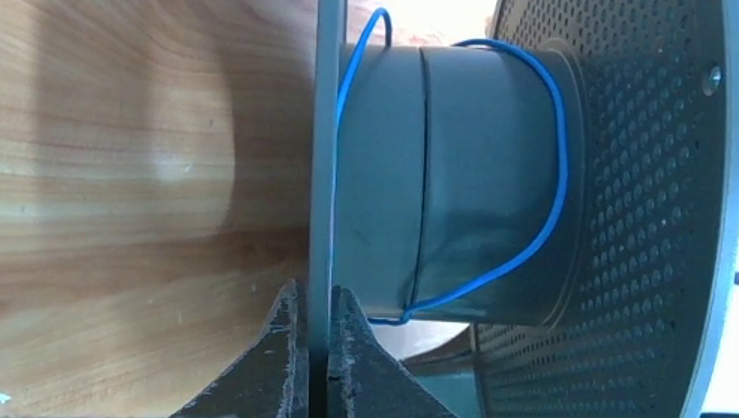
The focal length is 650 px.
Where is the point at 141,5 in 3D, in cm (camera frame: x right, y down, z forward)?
(-6.8, -6.1, 19.0)

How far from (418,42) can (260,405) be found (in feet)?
1.068

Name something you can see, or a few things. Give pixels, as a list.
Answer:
- thin blue cable (562, 167)

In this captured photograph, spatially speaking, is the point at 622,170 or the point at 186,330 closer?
the point at 622,170

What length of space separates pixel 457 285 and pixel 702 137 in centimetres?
7.5

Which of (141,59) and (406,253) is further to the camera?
(141,59)

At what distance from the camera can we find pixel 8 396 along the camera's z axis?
0.498 ft

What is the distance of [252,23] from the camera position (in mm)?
238

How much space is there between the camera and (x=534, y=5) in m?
0.191

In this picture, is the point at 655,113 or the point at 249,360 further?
the point at 655,113

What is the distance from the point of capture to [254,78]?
24.0cm

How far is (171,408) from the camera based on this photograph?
0.667 feet

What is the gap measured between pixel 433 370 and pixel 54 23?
0.175 meters

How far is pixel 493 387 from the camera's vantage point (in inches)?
8.31

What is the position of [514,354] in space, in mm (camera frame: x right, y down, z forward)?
(43, 44, 196)

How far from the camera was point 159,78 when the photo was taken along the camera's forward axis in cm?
19.7

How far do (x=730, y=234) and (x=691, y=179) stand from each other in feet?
0.041

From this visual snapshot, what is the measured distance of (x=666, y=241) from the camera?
0.404ft
